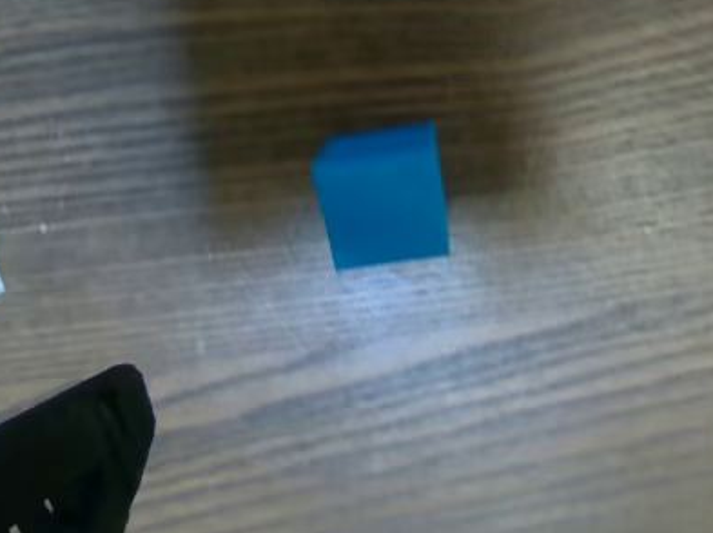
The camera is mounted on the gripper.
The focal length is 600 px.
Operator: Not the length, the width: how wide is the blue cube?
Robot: 26 millimeters
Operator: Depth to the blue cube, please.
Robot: 125 millimeters
